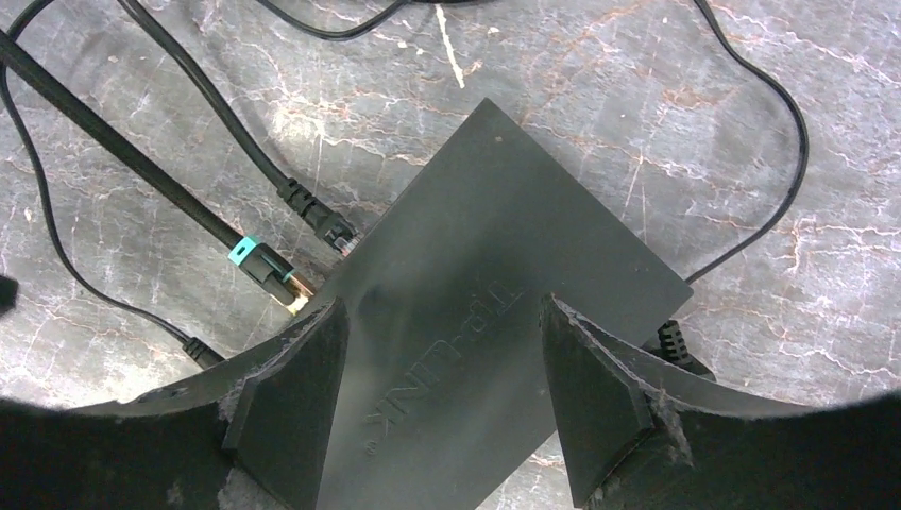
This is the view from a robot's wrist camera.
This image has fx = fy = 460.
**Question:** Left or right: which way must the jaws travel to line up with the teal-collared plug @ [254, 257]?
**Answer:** left

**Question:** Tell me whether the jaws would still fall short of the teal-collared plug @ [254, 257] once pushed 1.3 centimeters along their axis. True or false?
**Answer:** true

